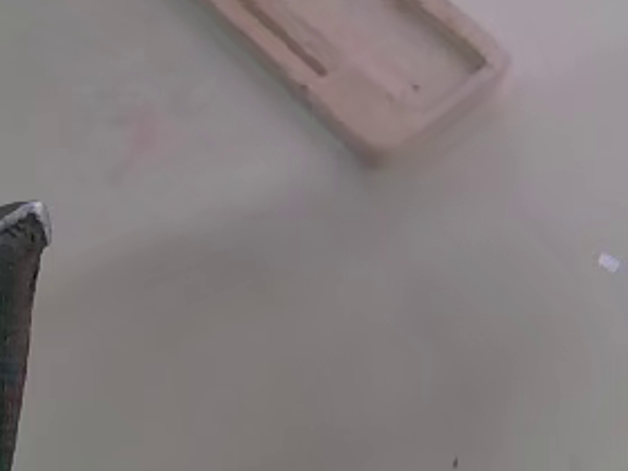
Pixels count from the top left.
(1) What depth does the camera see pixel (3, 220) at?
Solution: It's roughly 0.087m from the lens.
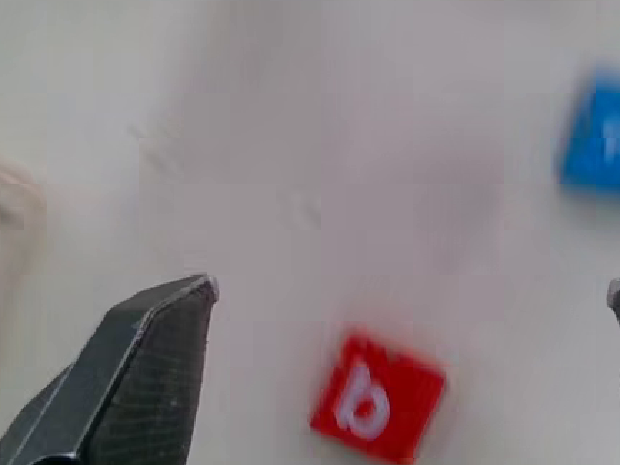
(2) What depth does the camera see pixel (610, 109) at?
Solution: It's roughly 0.156m from the lens.
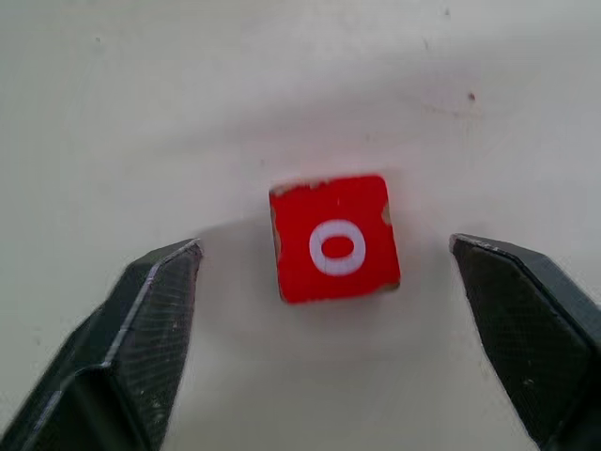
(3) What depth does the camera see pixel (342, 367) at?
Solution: It's roughly 0.096m from the lens.
